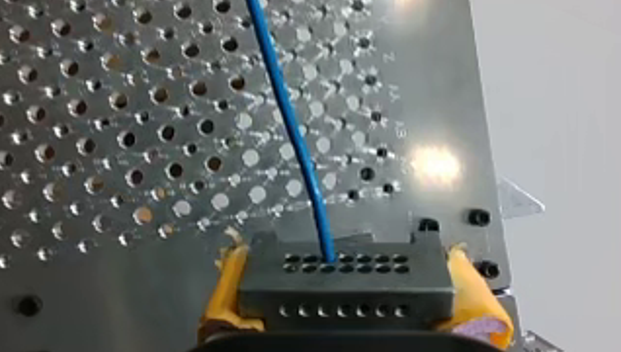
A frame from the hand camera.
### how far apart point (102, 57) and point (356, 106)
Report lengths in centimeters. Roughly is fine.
13 cm

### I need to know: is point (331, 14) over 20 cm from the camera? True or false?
true

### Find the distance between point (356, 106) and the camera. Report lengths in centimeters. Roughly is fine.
32 cm

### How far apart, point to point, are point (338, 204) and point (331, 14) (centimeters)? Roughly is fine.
10 cm

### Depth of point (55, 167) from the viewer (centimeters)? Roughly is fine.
30 cm

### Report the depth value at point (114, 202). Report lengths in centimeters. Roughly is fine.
31 cm

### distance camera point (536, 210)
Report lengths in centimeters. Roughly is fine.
35 cm

